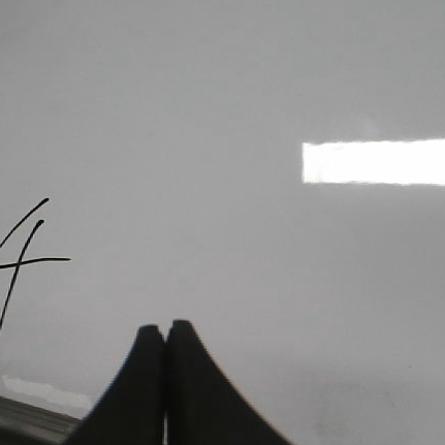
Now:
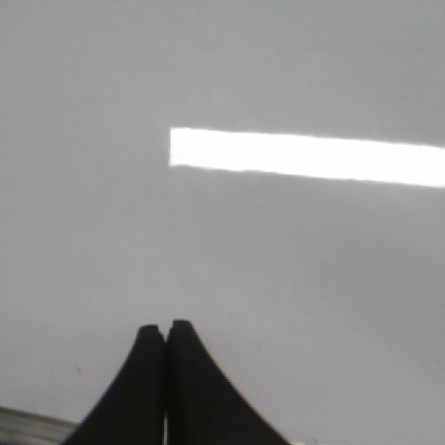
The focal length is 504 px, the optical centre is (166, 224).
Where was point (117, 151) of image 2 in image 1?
[270, 192]
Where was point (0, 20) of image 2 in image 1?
[152, 77]
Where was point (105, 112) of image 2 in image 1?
[256, 154]
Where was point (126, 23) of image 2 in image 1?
[271, 65]
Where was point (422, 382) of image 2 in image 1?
out of view
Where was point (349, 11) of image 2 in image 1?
out of view
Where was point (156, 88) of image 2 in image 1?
[306, 126]
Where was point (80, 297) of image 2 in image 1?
[244, 338]
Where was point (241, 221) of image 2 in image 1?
[410, 258]
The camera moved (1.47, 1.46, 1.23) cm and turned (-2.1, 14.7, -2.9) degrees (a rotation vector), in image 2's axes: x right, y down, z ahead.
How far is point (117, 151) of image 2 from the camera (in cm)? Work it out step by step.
Same point in image 1: (270, 192)
Lens distortion: small
Corrected for the turn = (270, 192) rotated by (2.1, -14.7, 2.9) degrees = (141, 176)
Shift in y = 176 - 151 = 25 px
Pixels from centre = 176 - 224 = -48 px
Depth = (focal length × move down - pixels from centre × move ahead) / shift = (504 × 1.46 - (-48) × 1.23) / 25 = (735.84 - (-59.04)) / 25 = 794.88 / 25 = 31.8 cm
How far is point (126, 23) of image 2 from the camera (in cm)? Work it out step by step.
Same point in image 1: (271, 65)
Lens distortion: small
Corrected for the turn = (271, 65) rotated by (2.1, -14.7, 2.9) degrees = (149, 50)
Shift in y = 50 - 23 = 27 px
Pixels from centre = 50 - 224 = -174 px
Depth = (focal length × move down - pixels from centre × move ahead) / shift = (504 × 1.46 - (-174) × 1.23) / 27 = (735.84 - (-214.02)) / 27 = 949.86 / 27 = 35.2 cm
